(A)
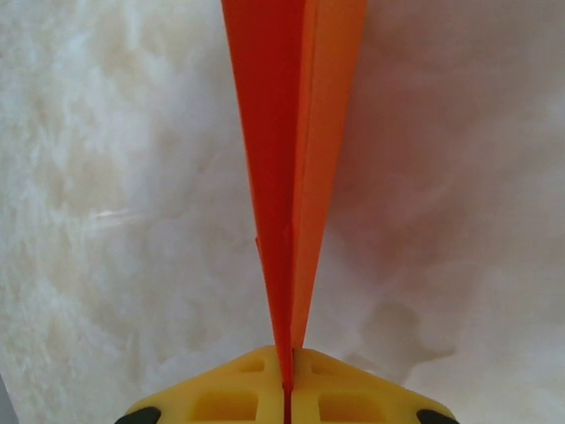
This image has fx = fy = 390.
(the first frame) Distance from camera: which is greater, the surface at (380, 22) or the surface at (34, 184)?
Measured from the camera, the farther of the surface at (380, 22) and the surface at (34, 184) is the surface at (34, 184).
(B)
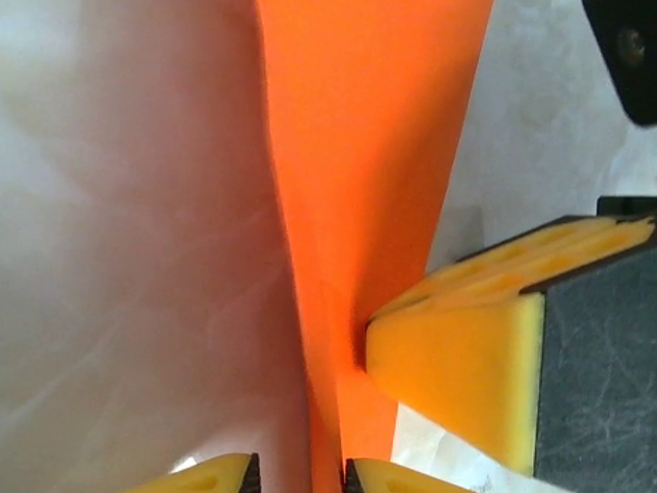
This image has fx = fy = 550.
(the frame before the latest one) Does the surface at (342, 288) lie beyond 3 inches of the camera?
Yes
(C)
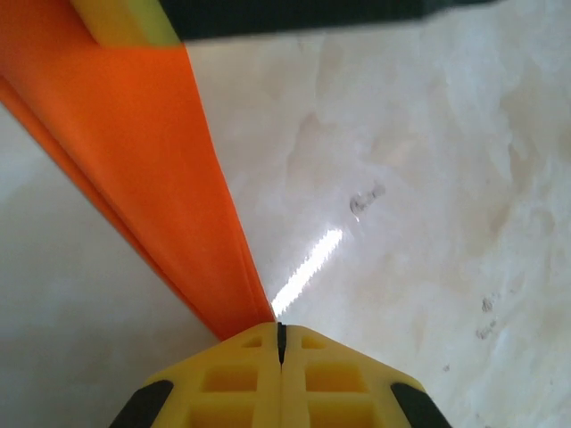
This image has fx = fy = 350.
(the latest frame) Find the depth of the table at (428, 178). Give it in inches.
The distance between the camera and the table at (428, 178) comes out to 4.7 inches.
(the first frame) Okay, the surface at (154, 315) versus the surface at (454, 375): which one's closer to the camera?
Checking the surface at (154, 315) against the surface at (454, 375), the one with less depth is the surface at (454, 375).
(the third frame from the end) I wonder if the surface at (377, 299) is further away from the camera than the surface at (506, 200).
Yes
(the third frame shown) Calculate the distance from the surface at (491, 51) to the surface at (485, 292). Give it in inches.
The direct distance between the surface at (491, 51) and the surface at (485, 292) works out to 3.6 inches.
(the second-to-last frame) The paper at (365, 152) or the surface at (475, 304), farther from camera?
Of the paper at (365, 152) and the surface at (475, 304), the more remote from the camera is the paper at (365, 152).
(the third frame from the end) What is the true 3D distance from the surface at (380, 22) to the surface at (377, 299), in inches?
A string stretched from the surface at (380, 22) to the surface at (377, 299) would measure 3.7 inches.
